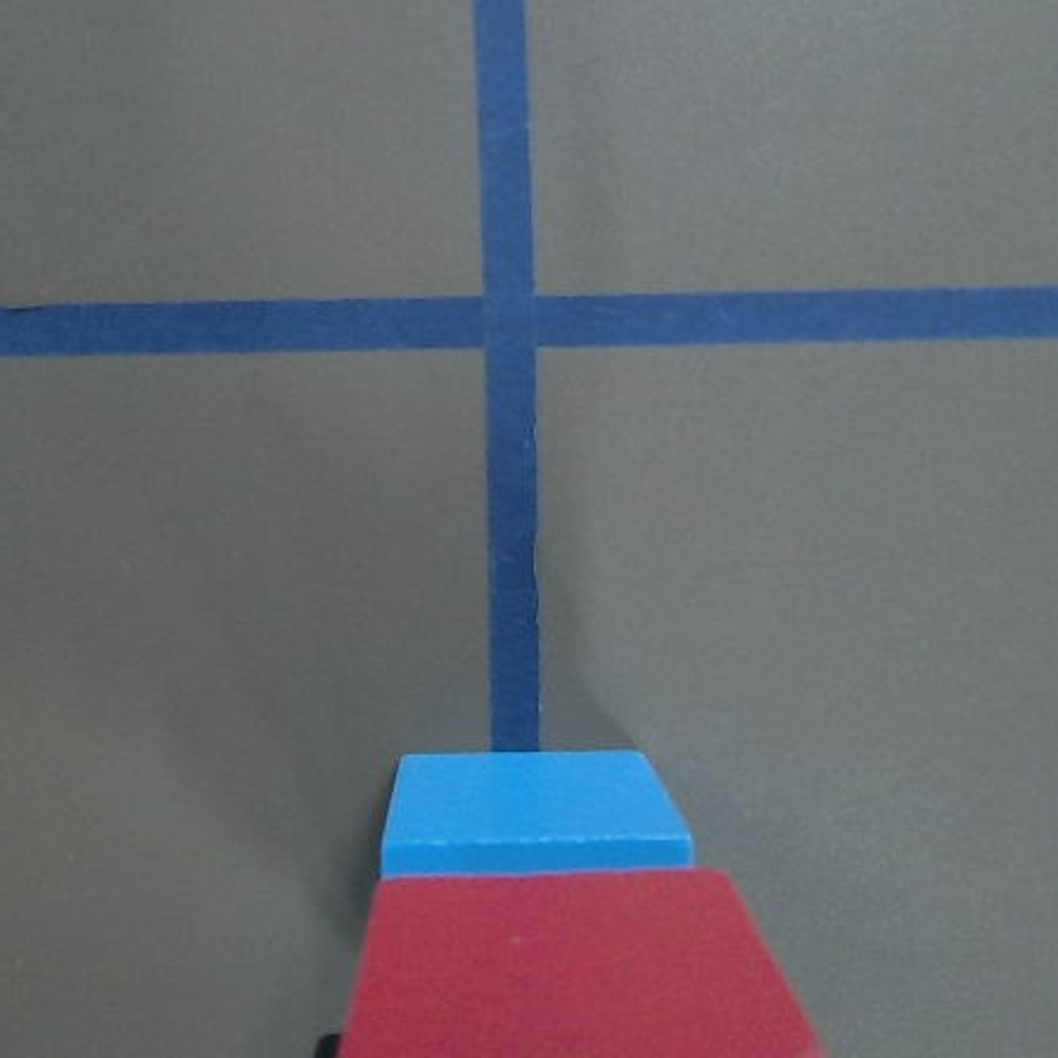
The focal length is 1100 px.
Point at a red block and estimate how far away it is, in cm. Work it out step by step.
Position in the image: (572, 964)
Edges: (361, 963), (776, 963)
Span in pixels = 776 − 361 = 415 px
Physical span ≈ 5.1 cm
Depth = focal length × physical span ÷ span in pixels = 1100 × 5.1 ÷ 415 = 13.5 cm
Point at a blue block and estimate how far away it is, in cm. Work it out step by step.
Position in the image: (473, 814)
Edges: (389, 815), (676, 810)
Span in pixels = √((676 − 389)² + (815 − 810)²) = 287 px
Physical span ≈ 4.8 cm
Depth = focal length × physical span ÷ span in pixels = 1100 × 4.8 ÷ 287 = 18.4 cm
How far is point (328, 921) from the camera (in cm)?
22.1
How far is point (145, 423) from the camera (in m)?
0.216
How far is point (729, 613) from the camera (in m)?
0.219
